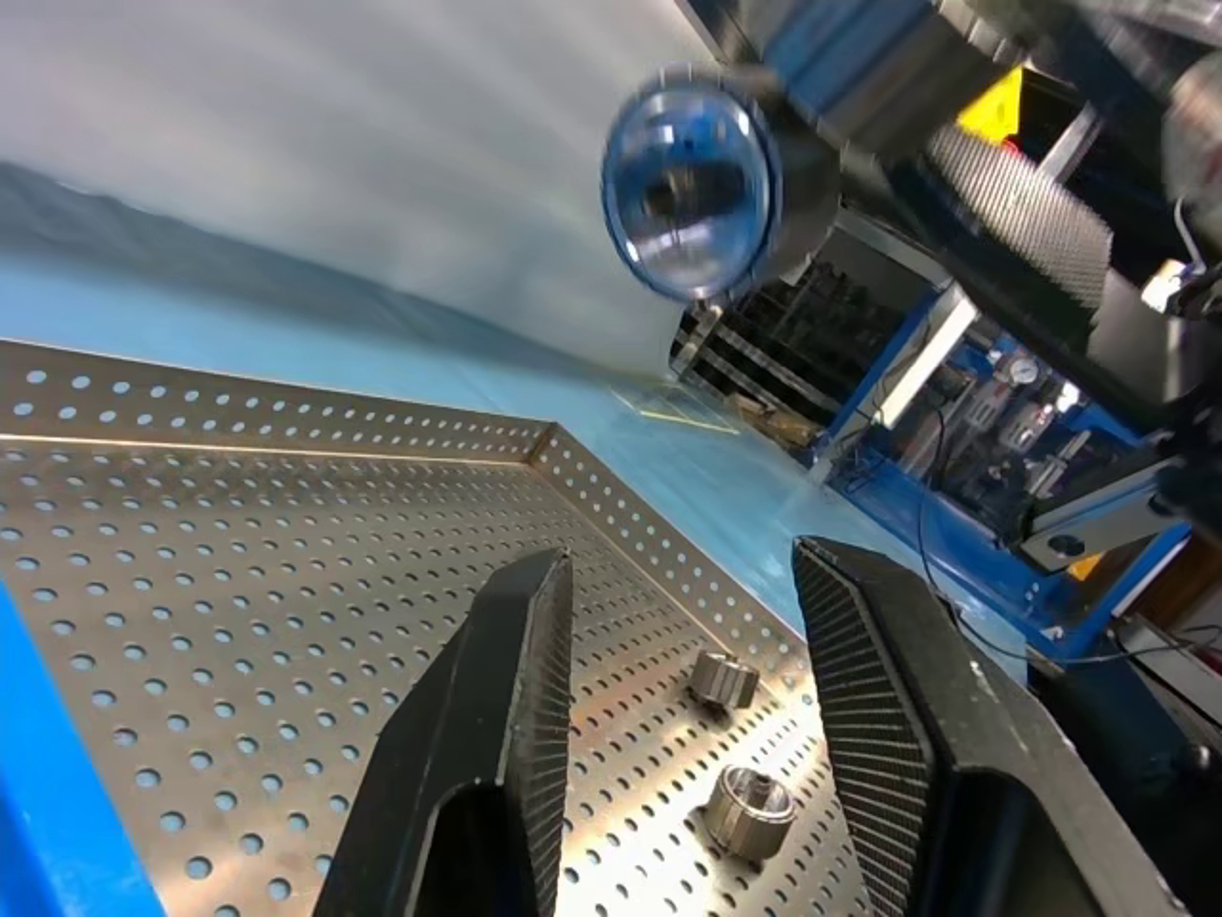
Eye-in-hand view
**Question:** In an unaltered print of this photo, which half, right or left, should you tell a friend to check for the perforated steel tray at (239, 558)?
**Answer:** Left

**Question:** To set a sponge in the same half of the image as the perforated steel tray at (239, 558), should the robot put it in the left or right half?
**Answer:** Left

